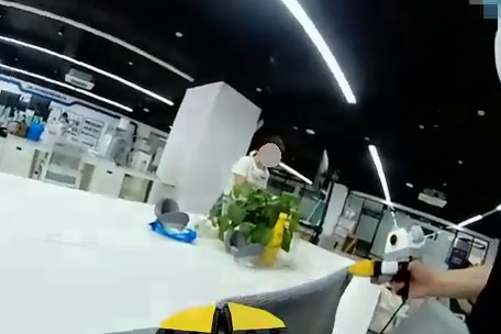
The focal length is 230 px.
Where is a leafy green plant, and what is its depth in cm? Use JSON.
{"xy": [252, 209], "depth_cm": 88.3}
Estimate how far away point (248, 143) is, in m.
4.119
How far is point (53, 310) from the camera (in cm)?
23.3
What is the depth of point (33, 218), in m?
0.462
